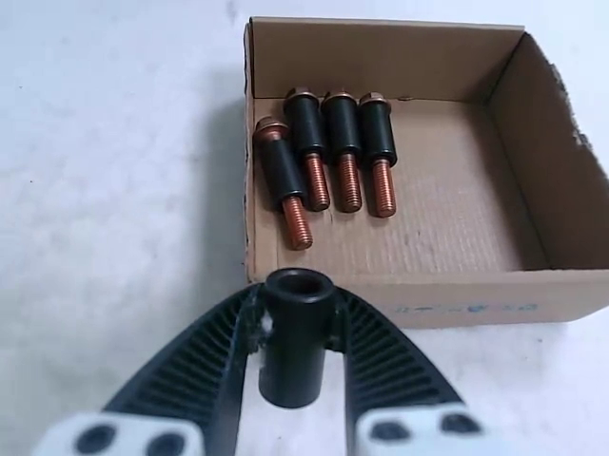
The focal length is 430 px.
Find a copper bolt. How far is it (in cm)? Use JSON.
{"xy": [382, 170], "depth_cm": 22.2}
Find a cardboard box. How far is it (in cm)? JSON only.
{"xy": [496, 237], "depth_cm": 22.0}
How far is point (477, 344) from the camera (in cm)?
19.1
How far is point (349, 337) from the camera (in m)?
0.106
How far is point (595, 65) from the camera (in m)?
0.299
